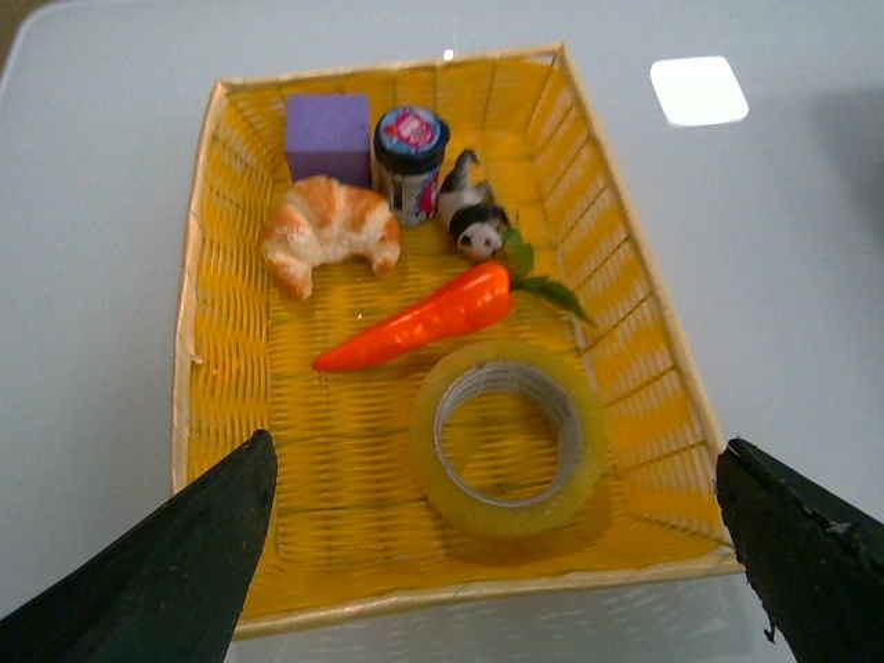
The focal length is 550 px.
**Suppose the robot is aiming for the croissant but is positioned above the tape by mistake. To fix this, should it move left or right?**
Left.

**A tray lid slides in from the camera's right side. Which is hidden first: the croissant or the orange toy carrot?**
The orange toy carrot.

**If this image loads line by line from the bottom up, which of the croissant or the tape appears on screen first?**
The tape.

**Suppose a bug flipped the camera feed horizontally. Would the purple block near (326,125) then show up to the left or right of the tape?**
Right.

